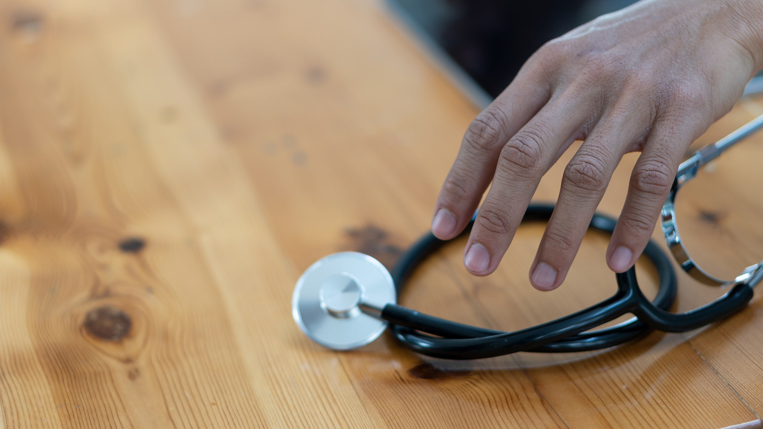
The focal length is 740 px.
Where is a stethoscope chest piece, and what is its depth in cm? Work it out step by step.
Pixel: (342, 299)
Edges: (303, 331), (384, 267)
Size in the image = sqrt((384 - 303)^2 + (331 - 267)^2) = 103 px
True size ≈ 4.5 cm
Distance = focal length * true size / size in the image = 740 * 4.5 / 103 = 32.3 cm
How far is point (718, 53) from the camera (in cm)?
29.8
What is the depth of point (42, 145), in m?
0.43
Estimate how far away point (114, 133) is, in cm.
43.7
